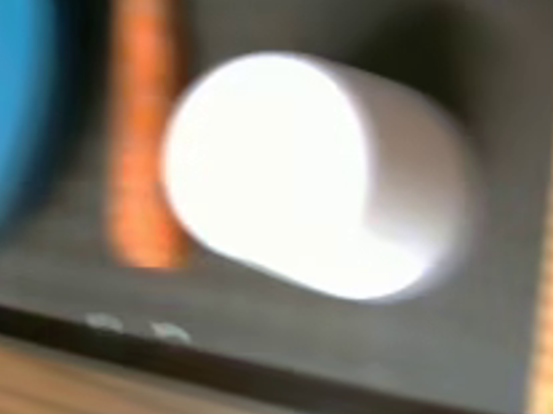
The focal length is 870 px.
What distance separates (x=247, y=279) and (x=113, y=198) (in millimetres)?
65

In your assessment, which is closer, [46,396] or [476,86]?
[476,86]

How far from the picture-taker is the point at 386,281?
27.3 cm

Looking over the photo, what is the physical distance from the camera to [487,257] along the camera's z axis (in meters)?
0.289

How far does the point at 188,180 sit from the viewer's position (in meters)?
0.238

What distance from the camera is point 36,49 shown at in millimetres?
320

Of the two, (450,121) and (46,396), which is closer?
(450,121)

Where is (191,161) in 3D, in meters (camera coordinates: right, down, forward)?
(-0.024, -0.013, 0.238)

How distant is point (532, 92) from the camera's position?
28.7 cm

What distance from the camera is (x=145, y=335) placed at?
0.333 m

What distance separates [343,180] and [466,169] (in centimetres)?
8.4

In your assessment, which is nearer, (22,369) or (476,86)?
(476,86)

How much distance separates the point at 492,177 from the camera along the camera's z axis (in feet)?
0.952

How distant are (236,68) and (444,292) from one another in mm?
108

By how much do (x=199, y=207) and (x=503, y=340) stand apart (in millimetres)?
111

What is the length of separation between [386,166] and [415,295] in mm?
76

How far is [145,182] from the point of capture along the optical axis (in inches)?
12.88

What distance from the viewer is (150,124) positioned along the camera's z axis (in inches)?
12.89

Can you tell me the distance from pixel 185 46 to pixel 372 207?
0.134 metres

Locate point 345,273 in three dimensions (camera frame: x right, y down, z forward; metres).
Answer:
(0.018, 0.018, 0.252)

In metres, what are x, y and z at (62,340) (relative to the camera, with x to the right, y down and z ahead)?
(-0.087, 0.054, 0.346)
